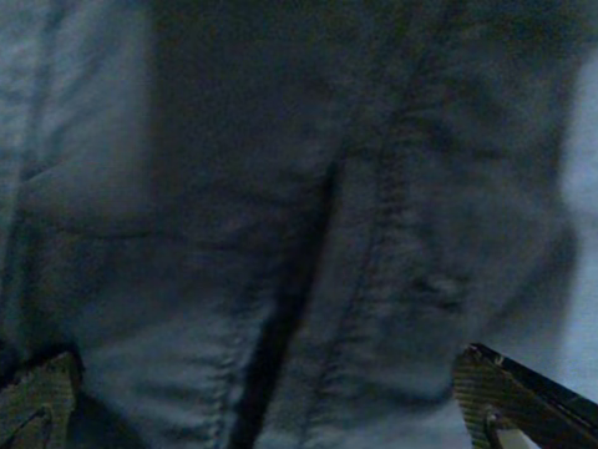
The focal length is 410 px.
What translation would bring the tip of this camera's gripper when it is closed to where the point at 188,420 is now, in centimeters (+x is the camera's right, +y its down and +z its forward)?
(-2.0, 1.8, 0.9)

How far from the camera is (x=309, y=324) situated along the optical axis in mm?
108

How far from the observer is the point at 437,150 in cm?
11.1

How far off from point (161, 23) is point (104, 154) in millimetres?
30

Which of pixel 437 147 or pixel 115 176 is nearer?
pixel 115 176

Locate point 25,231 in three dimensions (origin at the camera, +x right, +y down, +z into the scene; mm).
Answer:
(-58, 1, 81)

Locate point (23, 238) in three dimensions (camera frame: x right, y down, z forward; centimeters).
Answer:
(-5.9, 0.3, 8.1)

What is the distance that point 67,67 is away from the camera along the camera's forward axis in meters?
0.076

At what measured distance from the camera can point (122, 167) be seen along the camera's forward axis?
3.31 inches

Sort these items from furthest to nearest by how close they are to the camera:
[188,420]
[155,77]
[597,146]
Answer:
1. [597,146]
2. [188,420]
3. [155,77]

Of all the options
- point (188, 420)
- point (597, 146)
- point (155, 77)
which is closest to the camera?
point (155, 77)

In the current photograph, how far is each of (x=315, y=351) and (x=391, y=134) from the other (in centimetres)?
6.0

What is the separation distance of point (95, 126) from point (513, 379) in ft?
0.317

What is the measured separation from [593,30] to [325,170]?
88mm

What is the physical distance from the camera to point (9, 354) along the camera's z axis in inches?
3.38

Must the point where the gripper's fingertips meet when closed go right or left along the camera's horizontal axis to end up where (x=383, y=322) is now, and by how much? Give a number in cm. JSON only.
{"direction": "right", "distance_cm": 3.2}

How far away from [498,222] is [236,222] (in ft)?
0.243

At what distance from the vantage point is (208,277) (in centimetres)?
9.9

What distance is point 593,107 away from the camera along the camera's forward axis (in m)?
0.125

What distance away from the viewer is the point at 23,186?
7.8 centimetres

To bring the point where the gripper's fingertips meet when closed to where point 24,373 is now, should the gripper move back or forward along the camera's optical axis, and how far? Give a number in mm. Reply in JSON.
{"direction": "back", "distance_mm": 23}

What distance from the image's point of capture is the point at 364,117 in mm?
103

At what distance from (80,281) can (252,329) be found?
4.4cm

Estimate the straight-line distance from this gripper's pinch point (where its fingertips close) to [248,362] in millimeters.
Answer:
13

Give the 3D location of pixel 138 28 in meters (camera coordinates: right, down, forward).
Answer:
(-0.033, -0.040, 0.080)

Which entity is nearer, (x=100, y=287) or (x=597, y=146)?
(x=100, y=287)

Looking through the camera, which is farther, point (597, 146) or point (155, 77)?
point (597, 146)
